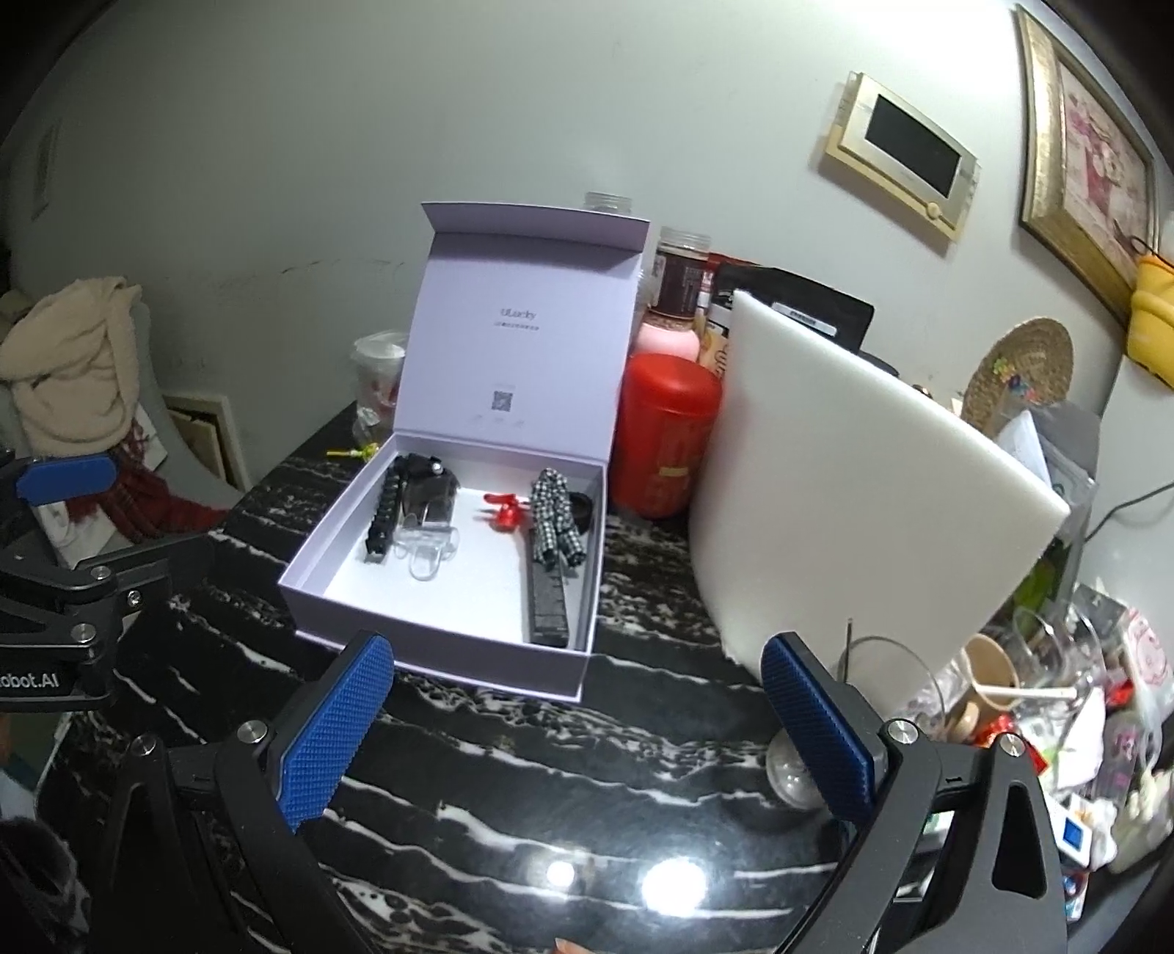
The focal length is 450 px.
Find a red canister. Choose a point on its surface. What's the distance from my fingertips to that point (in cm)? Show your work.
Where the fingertips would meet: pixel (582, 625), depth ≈ 12.9 cm
Red canister: pixel (670, 398), depth ≈ 39.4 cm
Ahead = object depth - fingertip depth = 39.4 - 12.9 = 26.5 cm
Right of the fingertips ≈ 8.1 cm
Down from the fingertips ≈ -12.8 cm
Total distance = sqrt(ahead^2 + right^2 + down^2) = sqrt(26.5^2 + 8.1^2 + (-12.8)^2) = 30.5 cm
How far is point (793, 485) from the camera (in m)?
0.284
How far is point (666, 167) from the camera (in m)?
0.450
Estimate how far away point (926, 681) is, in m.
0.210
